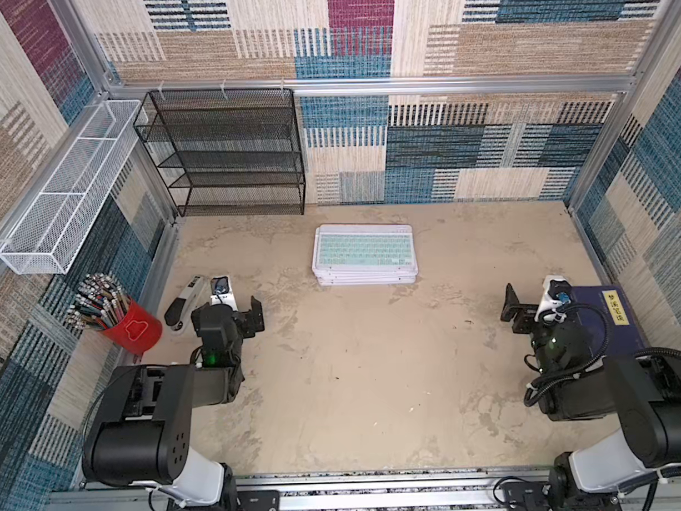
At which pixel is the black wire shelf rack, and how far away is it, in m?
(216, 151), 1.120 m
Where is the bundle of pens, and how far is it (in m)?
(101, 301), 0.833 m
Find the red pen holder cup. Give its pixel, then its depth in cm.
(138, 331), 89.8 cm
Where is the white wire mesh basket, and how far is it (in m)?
(55, 226), 0.733 m
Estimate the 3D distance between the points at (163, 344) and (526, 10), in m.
1.067
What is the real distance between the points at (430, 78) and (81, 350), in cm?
95.5
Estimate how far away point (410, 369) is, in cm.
92.3
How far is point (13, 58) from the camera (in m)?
0.706
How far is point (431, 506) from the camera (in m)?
0.770
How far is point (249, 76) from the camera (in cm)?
95.1
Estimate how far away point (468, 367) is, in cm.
92.8
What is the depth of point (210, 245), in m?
1.150
